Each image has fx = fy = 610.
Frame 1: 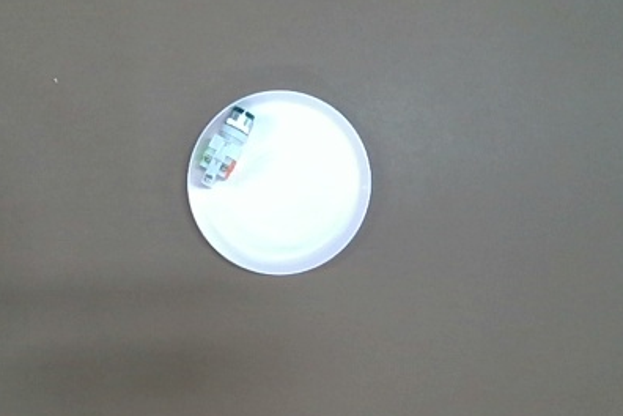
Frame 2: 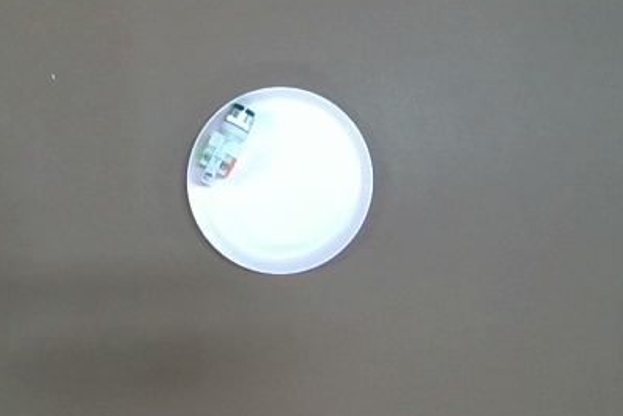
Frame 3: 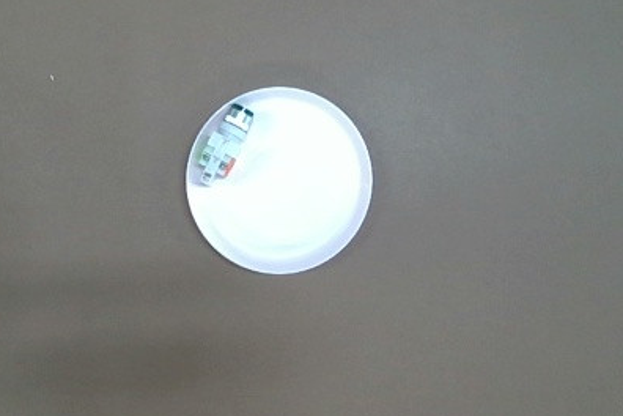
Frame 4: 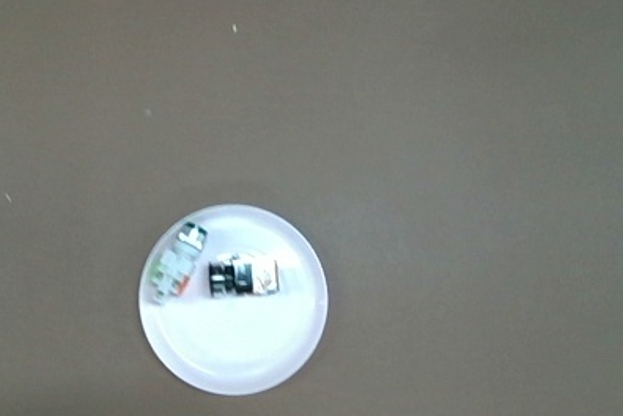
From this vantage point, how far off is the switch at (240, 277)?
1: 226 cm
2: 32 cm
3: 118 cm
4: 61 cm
4
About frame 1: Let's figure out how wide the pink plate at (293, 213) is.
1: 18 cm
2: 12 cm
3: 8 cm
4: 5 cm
1
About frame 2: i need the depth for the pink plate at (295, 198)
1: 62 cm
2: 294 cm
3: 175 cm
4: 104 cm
1
